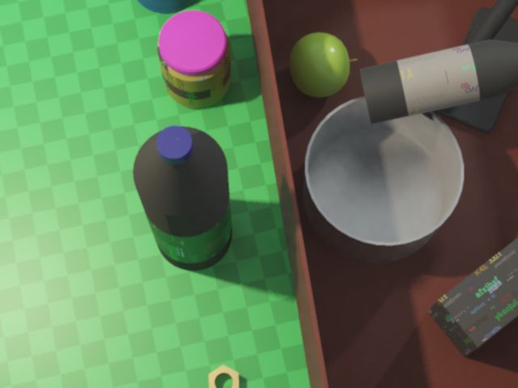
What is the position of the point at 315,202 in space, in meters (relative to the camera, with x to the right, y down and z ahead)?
(0.059, 0.009, 1.065)

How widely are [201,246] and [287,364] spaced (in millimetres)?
177

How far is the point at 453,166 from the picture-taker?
3.635ft

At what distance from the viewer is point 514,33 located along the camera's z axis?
3.999 feet

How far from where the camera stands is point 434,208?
45.64 inches

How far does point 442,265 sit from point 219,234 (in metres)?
0.27

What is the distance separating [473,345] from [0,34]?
0.67 meters

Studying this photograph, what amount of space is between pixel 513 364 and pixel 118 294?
44.6 centimetres

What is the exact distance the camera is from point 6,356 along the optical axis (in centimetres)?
111.3

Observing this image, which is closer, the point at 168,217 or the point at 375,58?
the point at 168,217

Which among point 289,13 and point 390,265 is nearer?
point 390,265

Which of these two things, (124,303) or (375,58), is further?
(375,58)

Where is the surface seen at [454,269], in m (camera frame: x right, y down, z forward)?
(0.222, 0.086, 1.143)

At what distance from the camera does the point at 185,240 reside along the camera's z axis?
39.62 inches

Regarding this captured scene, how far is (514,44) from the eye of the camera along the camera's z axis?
1038 mm

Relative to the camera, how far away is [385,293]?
3.720 feet

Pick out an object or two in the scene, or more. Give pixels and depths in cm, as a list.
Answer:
- pot [386, 174]: 117.1 cm

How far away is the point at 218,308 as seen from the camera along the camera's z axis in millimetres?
1131
